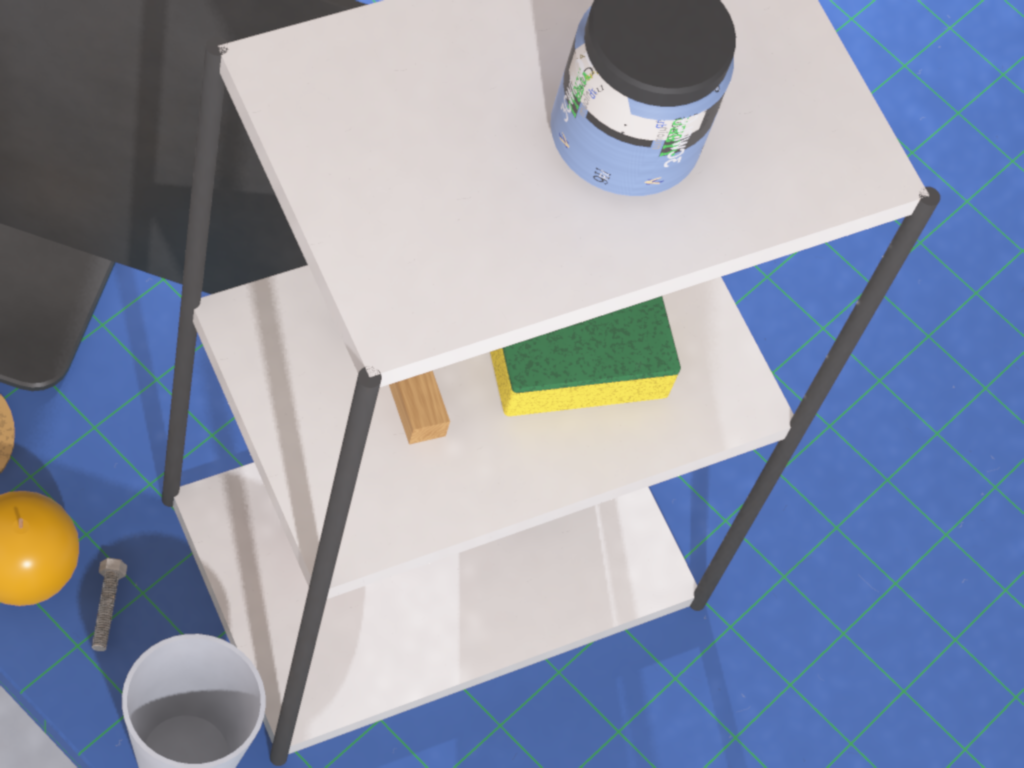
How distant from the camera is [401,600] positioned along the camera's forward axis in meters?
1.783

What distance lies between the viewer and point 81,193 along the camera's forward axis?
173.7 cm

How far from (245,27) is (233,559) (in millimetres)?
415

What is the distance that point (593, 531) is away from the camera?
6.005ft

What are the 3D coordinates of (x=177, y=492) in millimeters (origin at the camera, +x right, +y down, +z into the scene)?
(-228, 74, 1789)

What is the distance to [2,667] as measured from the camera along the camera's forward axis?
1733 millimetres

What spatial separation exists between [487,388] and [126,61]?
0.296 meters

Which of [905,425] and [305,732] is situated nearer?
[305,732]

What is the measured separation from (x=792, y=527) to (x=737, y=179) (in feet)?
1.897

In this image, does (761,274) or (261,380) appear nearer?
(261,380)

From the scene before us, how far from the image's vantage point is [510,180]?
131.9cm

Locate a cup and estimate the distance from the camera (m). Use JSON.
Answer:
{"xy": [192, 704], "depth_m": 1.721}

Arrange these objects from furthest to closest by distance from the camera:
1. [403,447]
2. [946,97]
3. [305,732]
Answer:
[946,97] > [305,732] > [403,447]

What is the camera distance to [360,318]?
4.162 ft

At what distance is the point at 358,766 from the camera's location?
174.0 cm

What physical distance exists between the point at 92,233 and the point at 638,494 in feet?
1.380

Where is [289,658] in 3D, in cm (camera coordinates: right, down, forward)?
(-14.9, 18.3, 175.1)

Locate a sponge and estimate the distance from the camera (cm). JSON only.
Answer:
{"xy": [590, 363], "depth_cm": 154.2}

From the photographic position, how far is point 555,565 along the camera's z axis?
1.814 m
